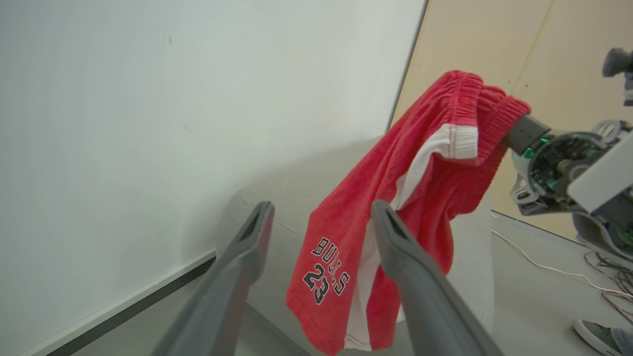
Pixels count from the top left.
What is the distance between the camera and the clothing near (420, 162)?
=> Around 6.1 in
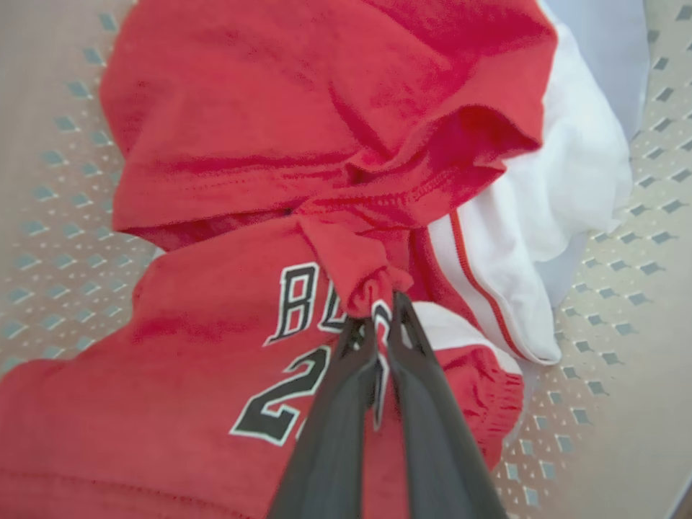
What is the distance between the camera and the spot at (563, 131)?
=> Around 5.0 in
